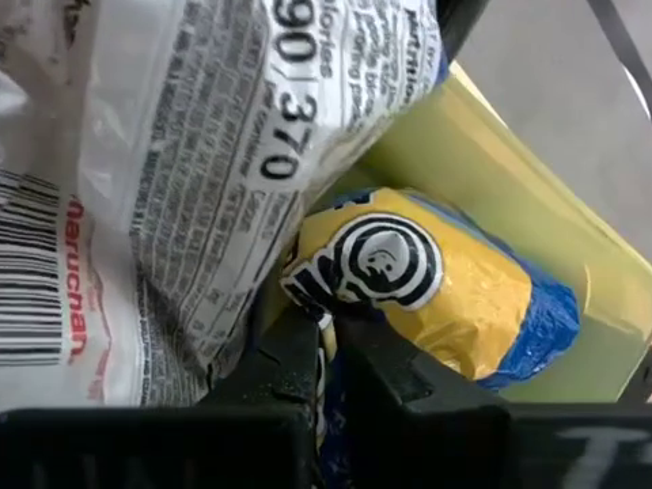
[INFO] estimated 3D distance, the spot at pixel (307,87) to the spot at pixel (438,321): 2.2 in
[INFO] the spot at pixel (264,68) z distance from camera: 2.5 in
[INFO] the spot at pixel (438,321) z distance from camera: 3.7 in
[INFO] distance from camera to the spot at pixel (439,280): 3.7 in
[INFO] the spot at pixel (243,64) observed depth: 2.5 in
